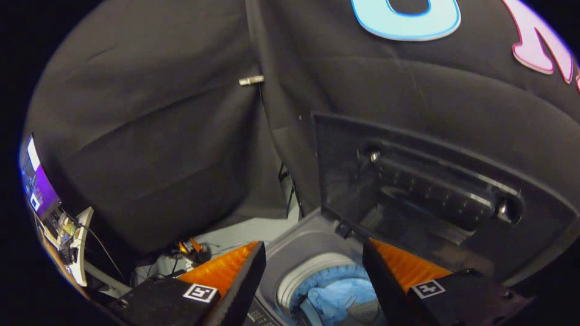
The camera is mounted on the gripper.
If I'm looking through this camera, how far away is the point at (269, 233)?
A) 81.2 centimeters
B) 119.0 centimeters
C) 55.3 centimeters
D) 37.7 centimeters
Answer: B
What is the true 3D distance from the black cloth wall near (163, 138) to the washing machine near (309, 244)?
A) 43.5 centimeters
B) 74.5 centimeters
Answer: B
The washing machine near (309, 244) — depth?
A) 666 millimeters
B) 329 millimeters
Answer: B
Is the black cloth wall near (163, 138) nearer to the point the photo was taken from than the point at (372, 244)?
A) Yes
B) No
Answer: B
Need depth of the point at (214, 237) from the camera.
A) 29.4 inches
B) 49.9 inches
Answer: B
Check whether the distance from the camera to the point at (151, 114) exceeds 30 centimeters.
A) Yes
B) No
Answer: A
